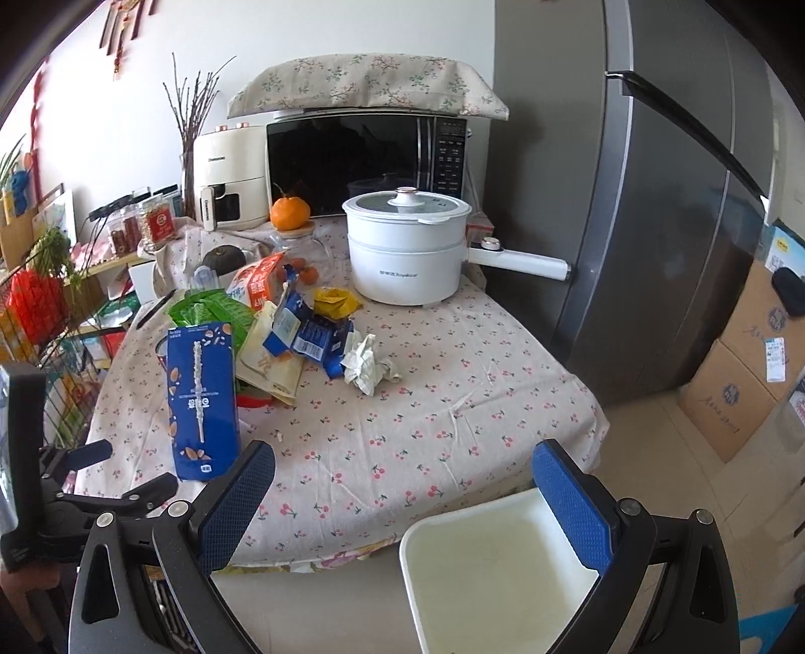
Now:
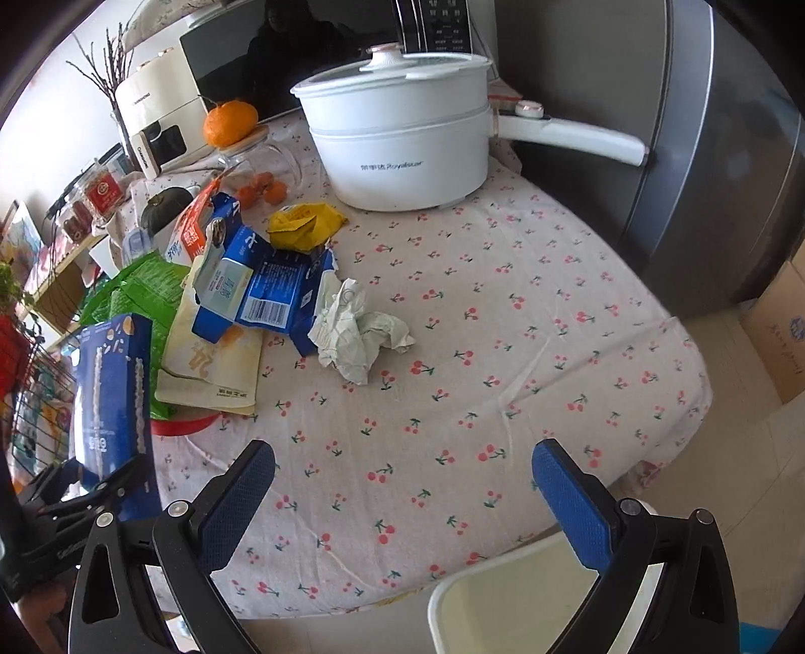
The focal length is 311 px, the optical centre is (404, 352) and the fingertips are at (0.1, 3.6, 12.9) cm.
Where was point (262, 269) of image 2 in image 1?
[306, 324]
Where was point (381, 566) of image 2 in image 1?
[374, 492]
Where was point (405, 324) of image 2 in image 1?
[397, 368]
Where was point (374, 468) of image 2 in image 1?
[374, 438]
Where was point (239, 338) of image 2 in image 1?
[289, 360]
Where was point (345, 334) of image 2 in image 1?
[367, 361]
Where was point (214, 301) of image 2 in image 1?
[279, 331]
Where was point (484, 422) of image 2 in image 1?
[440, 419]
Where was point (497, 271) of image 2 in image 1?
[455, 346]
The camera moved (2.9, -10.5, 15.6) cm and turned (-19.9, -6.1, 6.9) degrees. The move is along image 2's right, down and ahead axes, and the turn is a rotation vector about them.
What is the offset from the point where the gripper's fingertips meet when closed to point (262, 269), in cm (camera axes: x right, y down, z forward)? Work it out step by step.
Match in image 1: (306, 324)
Lens distortion: too large to triangulate
Estimated depth ≈ 29.6 cm
Right of the camera ≈ -14.9 cm
Down from the camera ≈ -8.7 cm
From the fingertips = (right, down, depth) - fingertips = (-14.9, -8.7, 29.6) - (0.1, 3.6, 12.9) = (-15.0, -12.3, 16.7) cm
Is that point where the fingertips would close? no
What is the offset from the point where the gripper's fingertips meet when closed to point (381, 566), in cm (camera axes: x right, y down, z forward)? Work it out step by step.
Match in image 1: (374, 492)
Lens distortion: too large to triangulate
Estimated depth ≈ 16.7 cm
Right of the camera ≈ -1.5 cm
Down from the camera ≈ 13.9 cm
From the fingertips = (right, down, depth) - fingertips = (-1.5, 13.9, 16.7) - (0.1, 3.6, 12.9) = (-1.6, 10.3, 3.8) cm
Is that point where the fingertips would close? no
